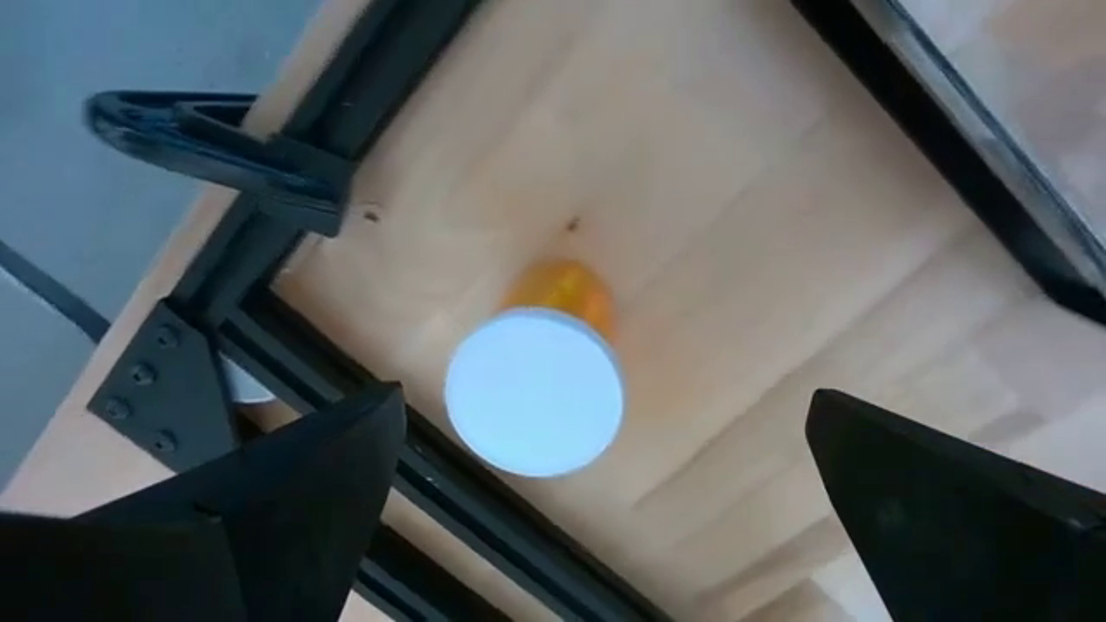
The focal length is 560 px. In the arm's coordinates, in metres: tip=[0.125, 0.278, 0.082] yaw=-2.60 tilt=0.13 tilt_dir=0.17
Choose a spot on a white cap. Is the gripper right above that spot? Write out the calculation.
White cap: at (536, 374)
Where the gripper would land: (613, 364)
Offset right in the image ≈ -0.019 m
Offset up in the image ≈ -0.004 m
Image right, in the arm's axes = (cos(yaw), sin(yaw)) = (cos(-2.60), sin(-2.60)) = (-0.857, -0.516)
Image up, in the arm's axes = (-sin(yaw), cos(yaw)) = (0.516, -0.857)
Move = offset right · image right + offset up · image up = -0.019 · (-0.857, -0.516) + (-0.004) · (0.516, -0.857) = (0.014, 0.013) m
Target = tip + move = (0.125, 0.278) + (0.014, 0.013) = (0.139, 0.291) m
Distance to move = √(0.014² + 0.013²) = 0.019 m
Lined up (within 0.02 m)? 0.019 < 0.02, so yes
